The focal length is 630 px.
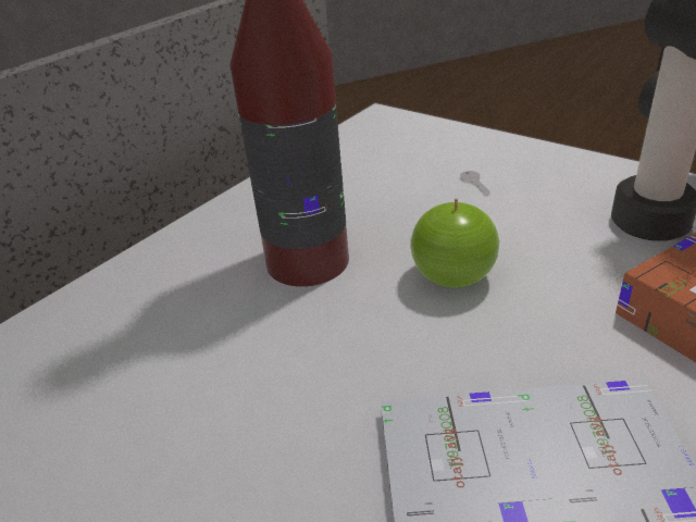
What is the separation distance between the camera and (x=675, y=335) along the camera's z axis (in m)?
0.45

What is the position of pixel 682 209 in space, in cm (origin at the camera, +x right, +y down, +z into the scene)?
(28.9, -4.5, 54.2)

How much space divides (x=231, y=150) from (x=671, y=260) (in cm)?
52.8

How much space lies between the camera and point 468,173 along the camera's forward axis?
0.69 metres

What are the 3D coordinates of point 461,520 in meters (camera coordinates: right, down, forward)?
(0.063, 0.143, 0.346)

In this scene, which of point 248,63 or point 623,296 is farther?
point 623,296

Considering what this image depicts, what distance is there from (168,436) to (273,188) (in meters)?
0.20

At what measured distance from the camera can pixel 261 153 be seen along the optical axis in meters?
0.48

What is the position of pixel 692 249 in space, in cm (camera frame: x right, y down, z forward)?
(26.4, -0.9, 48.2)

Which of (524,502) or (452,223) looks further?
(452,223)

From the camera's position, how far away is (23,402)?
0.46 m

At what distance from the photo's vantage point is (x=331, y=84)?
466 mm

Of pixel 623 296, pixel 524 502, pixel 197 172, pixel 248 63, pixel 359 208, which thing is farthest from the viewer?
pixel 197 172

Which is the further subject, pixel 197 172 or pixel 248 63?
pixel 197 172

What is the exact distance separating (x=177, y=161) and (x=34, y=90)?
0.18 meters

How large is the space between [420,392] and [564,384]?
0.328 feet

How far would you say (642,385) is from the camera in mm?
415

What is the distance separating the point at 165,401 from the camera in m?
0.45

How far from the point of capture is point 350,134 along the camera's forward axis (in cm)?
79.3

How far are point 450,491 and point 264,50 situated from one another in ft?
1.02

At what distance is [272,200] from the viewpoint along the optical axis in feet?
1.64

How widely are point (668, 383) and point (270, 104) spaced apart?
337 millimetres

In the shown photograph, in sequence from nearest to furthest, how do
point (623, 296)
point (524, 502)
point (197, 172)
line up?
point (524, 502) → point (623, 296) → point (197, 172)
